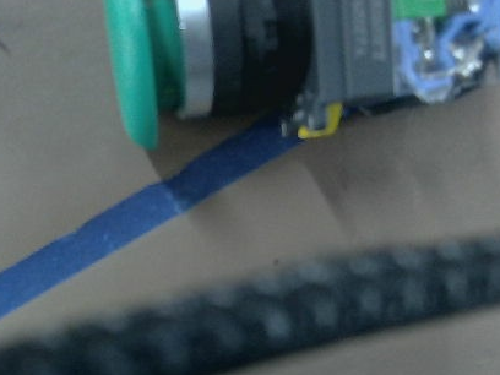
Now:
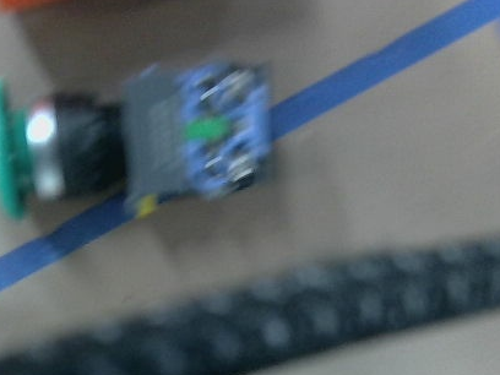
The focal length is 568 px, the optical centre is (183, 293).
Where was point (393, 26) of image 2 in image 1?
out of view
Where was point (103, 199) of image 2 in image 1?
[251, 122]
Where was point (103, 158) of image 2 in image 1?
[279, 46]
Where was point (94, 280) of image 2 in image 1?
[232, 238]
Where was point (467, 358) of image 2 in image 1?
out of view
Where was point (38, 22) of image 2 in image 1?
out of view
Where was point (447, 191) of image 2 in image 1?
out of view
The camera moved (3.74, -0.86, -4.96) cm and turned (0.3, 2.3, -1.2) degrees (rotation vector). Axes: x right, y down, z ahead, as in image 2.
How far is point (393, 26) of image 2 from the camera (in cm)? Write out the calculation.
In image 1: out of view, so can't triangulate
Depth by eye ≈ 18.7 cm
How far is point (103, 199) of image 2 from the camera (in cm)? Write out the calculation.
In image 1: (251, 122)
Lens distortion: small
Without the rotation = (251, 122) rotated by (-0.3, -2.3, 1.2) degrees = (231, 127)
Disparity in x = 231 - 103 = 128 px
Pixels from centre = 231 - 183 = 48 px
Depth = (focal length · move right - pixels from centre · move ahead) / disparity = (568 · 3.74 - 48 · (-4.96)) / 128 = (2124.32 - (-238.08)) / 128 = 2362.4 / 128 = 18.5 cm
